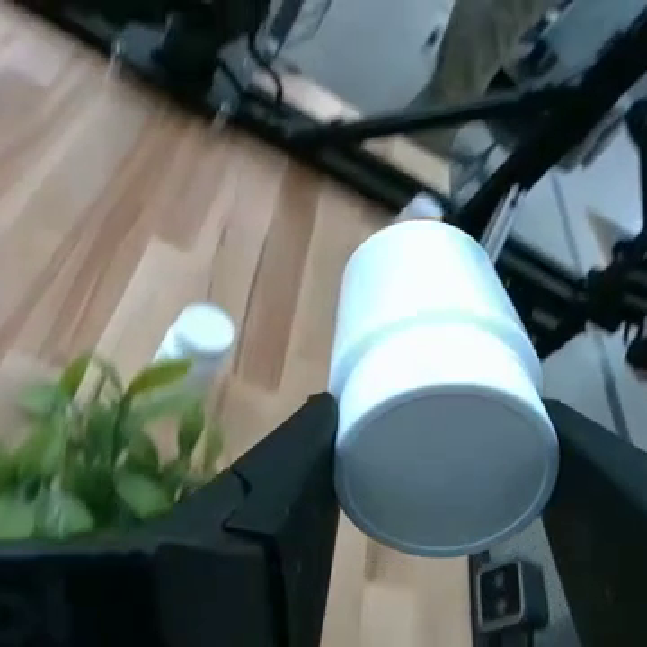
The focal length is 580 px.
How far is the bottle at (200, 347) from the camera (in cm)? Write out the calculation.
Actual span: about 4.0 cm
Edge pixels: (168, 328), (224, 362)
Span in pixels = sqrt((224 - 168)^2 + (362 - 328)^2) = 66 px
Distance = focal length * actual span / span in pixels = 580 * 4.0 / 66 = 35.2 cm
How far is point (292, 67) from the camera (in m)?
0.744
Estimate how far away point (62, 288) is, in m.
0.404
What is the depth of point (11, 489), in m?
0.196
